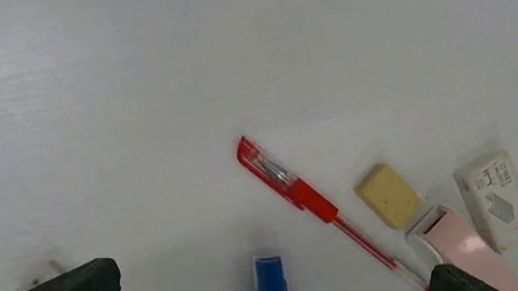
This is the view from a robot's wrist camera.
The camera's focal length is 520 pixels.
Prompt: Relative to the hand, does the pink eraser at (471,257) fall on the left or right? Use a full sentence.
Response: The pink eraser at (471,257) lies to the gripper's right.

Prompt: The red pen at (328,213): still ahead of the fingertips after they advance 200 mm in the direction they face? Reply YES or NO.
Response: NO

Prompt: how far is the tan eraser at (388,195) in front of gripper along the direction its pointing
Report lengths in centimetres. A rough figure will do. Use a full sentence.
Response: To be level with the tan eraser at (388,195), the gripper must still advance 10 cm.

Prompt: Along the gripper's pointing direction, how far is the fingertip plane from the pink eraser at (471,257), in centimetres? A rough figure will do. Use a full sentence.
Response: The approach depth from the fingertips to the pink eraser at (471,257) is about 8 cm.

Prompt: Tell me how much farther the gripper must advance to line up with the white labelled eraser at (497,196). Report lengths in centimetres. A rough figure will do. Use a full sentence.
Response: Measured along the approach axis, the fingertips are short of the white labelled eraser at (497,196) by 12 cm.

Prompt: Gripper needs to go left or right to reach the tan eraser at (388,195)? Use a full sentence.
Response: To center on the tan eraser at (388,195), the arm must translate right.

